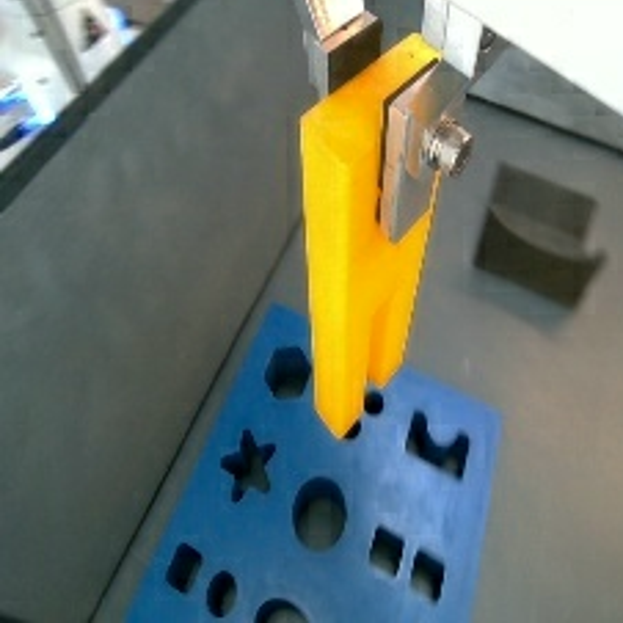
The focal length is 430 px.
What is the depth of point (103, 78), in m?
0.400
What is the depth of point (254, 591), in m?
0.316
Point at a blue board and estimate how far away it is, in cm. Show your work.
Position in the image: (277, 519)
Edge pixels: (200, 461), (473, 588)
Size in pixels = sqrt((473 - 200)**2 + (588 - 461)**2) = 301 px
Physical size ~ 22.7 cm
Distance from the camera = focal length * physical size / size in pixels = 430 * 22.7 / 301 = 32.4 cm
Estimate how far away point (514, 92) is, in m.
0.622
